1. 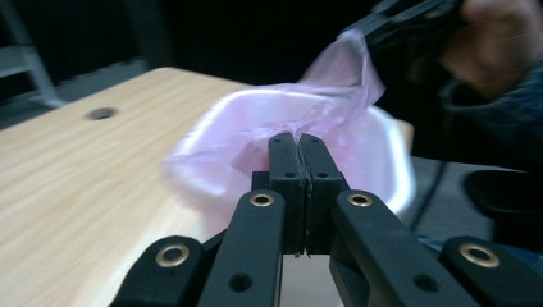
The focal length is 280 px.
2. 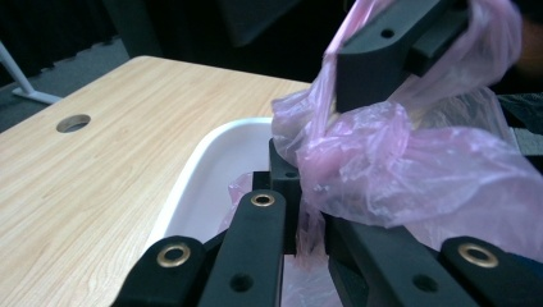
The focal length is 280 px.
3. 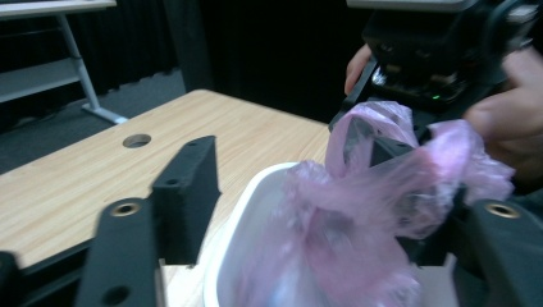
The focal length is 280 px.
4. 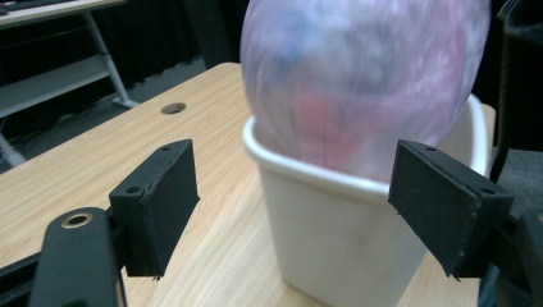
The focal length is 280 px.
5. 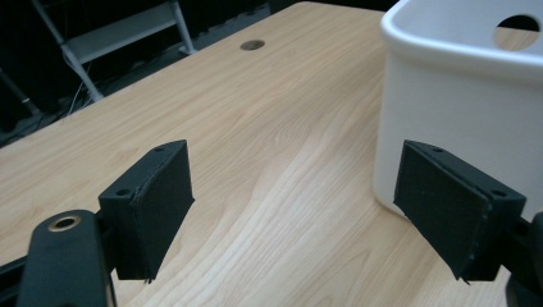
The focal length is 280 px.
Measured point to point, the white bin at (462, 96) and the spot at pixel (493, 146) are 3.2 cm apart.
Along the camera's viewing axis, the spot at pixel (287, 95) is 39.7 cm out.
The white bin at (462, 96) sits 13.8 cm from the camera.
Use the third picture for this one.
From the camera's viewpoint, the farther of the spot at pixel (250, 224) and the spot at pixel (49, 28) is the spot at pixel (49, 28).
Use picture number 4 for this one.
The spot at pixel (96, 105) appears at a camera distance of 211.0 cm.
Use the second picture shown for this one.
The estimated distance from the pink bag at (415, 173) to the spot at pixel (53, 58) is 256.4 cm.
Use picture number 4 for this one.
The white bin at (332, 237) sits 16.4 cm from the camera.
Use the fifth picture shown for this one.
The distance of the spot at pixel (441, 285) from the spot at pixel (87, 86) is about 206.8 cm.
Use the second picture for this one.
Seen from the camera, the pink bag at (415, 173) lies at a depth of 7.3 cm.
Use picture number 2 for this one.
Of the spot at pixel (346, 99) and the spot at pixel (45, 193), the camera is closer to the spot at pixel (346, 99).
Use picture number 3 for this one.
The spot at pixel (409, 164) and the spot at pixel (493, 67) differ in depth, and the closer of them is the spot at pixel (409, 164).
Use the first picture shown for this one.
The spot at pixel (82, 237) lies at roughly 28.6 cm from the camera.
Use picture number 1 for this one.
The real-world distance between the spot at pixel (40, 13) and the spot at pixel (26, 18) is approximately 9.2 cm.
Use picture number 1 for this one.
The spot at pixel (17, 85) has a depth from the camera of 181.6 cm.
